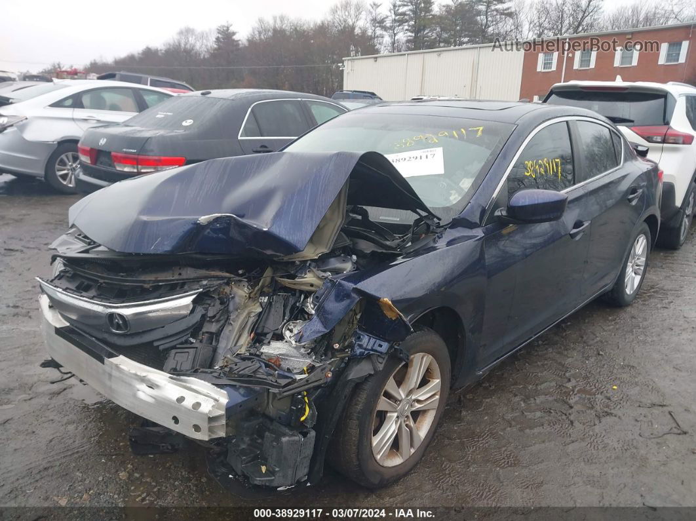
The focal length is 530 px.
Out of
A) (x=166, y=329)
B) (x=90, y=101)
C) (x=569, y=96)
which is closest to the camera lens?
(x=166, y=329)

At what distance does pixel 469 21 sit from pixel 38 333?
54.1 metres

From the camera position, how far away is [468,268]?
2643mm

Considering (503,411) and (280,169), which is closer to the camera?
(280,169)

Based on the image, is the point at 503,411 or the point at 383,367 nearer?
the point at 383,367

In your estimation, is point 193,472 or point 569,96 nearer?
point 193,472

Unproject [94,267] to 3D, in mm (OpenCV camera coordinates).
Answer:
(-1251, 36, 2639)

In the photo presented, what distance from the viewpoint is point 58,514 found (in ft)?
7.54

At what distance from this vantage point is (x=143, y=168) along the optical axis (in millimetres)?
5832

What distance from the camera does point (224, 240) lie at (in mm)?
2322

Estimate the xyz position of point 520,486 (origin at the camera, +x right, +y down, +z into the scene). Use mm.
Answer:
(830, 1086, 2566)

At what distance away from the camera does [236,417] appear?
1941 millimetres

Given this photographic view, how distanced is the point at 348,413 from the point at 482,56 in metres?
36.7

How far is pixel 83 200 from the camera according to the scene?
10.6ft

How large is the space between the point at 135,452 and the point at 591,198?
317 cm

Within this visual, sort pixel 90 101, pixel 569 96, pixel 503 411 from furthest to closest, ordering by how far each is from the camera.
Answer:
pixel 90 101 > pixel 569 96 > pixel 503 411

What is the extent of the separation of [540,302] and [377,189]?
1357 millimetres

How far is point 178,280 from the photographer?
2348 millimetres

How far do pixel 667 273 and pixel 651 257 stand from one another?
2.14ft

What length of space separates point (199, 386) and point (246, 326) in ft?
1.23

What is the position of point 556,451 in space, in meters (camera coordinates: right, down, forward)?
(1.10, 1.01, 2.82)

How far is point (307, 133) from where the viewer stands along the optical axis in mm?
4098

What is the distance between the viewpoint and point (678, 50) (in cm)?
3097
